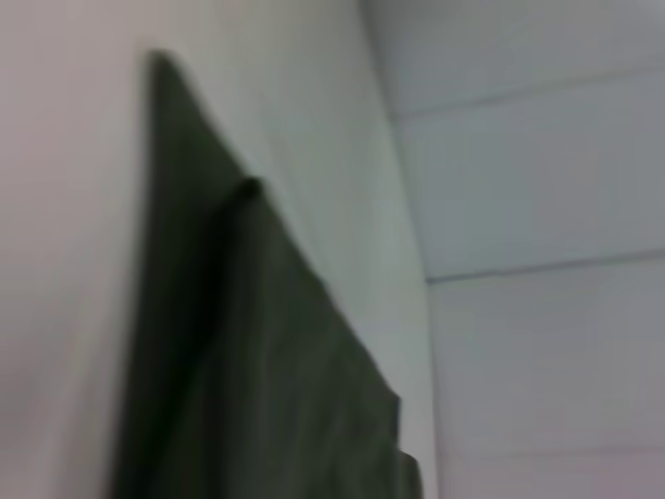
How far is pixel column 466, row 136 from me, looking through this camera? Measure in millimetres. 1079 mm.
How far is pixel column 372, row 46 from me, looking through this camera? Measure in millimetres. 963 mm.
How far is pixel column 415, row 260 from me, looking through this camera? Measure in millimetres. 1123 mm.
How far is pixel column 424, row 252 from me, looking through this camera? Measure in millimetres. 1262 mm.
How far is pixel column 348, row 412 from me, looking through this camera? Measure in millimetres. 479 mm.
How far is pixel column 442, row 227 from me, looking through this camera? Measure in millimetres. 1217 mm.
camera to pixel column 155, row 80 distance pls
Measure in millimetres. 259 mm.
